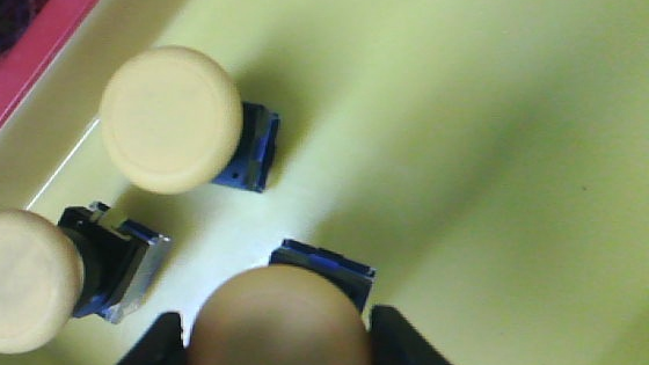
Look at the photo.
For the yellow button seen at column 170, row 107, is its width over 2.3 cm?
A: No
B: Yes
B

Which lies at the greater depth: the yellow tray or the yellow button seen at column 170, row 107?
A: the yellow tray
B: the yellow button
A

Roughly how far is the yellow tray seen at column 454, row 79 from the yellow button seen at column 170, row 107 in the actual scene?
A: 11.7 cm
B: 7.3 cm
A

